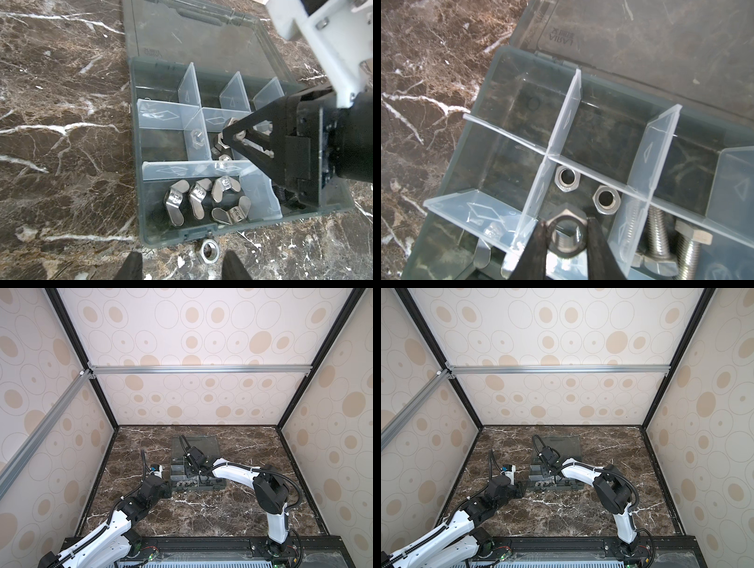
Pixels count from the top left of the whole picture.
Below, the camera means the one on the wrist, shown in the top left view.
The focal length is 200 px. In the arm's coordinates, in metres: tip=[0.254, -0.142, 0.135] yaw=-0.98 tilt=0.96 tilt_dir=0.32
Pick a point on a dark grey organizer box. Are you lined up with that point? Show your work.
Dark grey organizer box: at (176, 238)
Spot straight below the gripper: (135, 260)
Gap right in the image ≈ 0.028 m
Gap up in the image ≈ 0.016 m
Image right, in the arm's axes = (cos(yaw), sin(yaw)) = (cos(-0.98), sin(-0.98)) = (0.557, -0.830)
Image up, in the arm's axes = (-sin(yaw), cos(yaw)) = (0.830, 0.557)
Move = gap right × image right + gap up × image up = 0.028 × (0.557, -0.830) + 0.016 × (0.830, 0.557) = (0.029, -0.014) m
New position = tip + move = (0.254, -0.142) + (0.029, -0.014) = (0.283, -0.156) m
Distance to move = √(0.029² + (-0.014)²) = 0.032 m
Lined up (within 0.02 m)? 0.032 ≥ 0.02, so no
